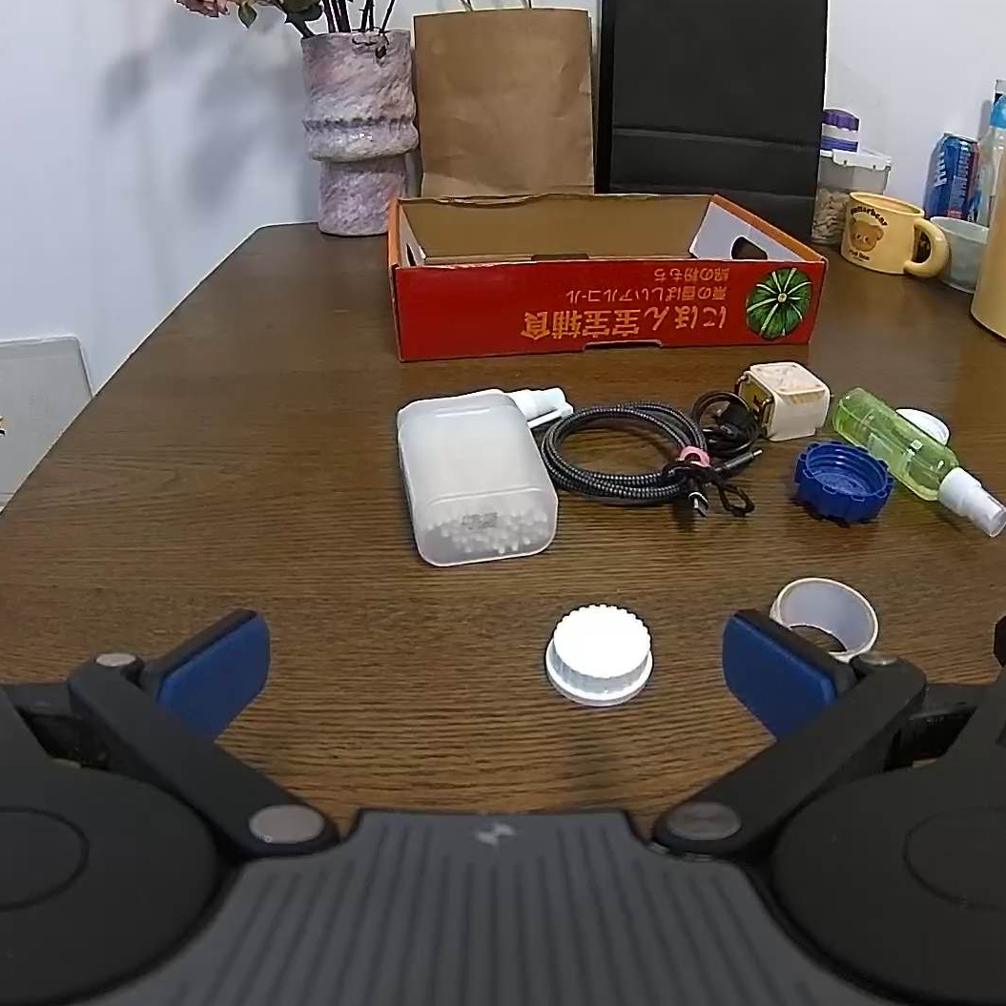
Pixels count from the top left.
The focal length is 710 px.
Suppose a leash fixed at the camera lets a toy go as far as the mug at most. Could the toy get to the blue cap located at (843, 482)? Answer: yes
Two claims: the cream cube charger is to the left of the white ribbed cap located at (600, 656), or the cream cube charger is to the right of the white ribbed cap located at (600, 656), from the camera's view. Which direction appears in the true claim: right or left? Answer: right
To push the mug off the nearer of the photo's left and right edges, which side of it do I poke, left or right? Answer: left
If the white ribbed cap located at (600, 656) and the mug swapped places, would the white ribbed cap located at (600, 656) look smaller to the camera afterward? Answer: yes
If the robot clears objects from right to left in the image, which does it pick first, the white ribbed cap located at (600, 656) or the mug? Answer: the mug
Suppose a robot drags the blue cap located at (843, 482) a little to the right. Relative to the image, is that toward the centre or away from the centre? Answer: away from the centre
